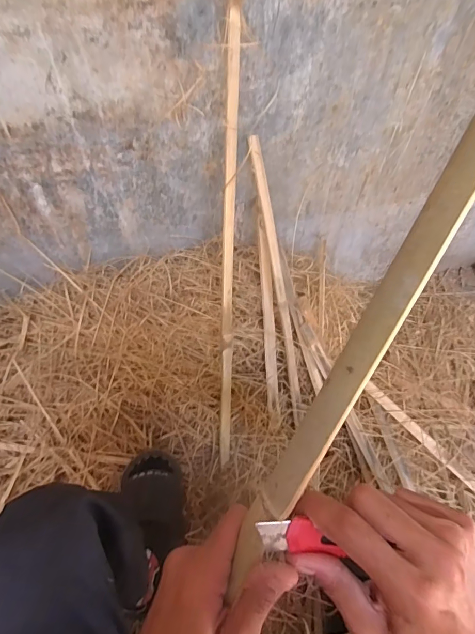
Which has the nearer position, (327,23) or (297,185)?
(327,23)

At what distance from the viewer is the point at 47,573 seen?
384mm

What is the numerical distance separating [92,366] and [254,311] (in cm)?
38.8

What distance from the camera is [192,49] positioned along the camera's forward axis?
635mm

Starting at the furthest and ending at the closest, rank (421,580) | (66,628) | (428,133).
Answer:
(428,133) → (66,628) → (421,580)

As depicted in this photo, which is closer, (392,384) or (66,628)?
(66,628)

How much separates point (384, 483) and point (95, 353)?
70.0 centimetres

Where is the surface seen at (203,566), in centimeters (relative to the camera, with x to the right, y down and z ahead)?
(-2.1, 15.8, 25.8)

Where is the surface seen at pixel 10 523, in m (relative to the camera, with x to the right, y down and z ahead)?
(-0.221, 0.201, 0.401)

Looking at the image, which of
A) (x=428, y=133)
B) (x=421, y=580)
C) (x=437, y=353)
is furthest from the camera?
(x=437, y=353)

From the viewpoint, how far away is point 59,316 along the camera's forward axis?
95.2 cm

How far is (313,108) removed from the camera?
0.752 meters

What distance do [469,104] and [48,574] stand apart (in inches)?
40.51

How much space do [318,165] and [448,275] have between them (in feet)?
2.165

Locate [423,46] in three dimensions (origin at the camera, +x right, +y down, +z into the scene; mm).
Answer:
(340, -494, 696)

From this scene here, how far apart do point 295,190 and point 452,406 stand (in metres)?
0.666

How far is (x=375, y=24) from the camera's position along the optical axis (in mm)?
651

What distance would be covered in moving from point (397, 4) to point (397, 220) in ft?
1.686

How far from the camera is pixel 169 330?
88.1cm

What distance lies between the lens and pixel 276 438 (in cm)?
88.6

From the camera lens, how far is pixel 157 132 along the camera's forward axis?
0.741 m

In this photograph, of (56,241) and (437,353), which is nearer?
(56,241)

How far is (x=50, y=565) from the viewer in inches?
15.26
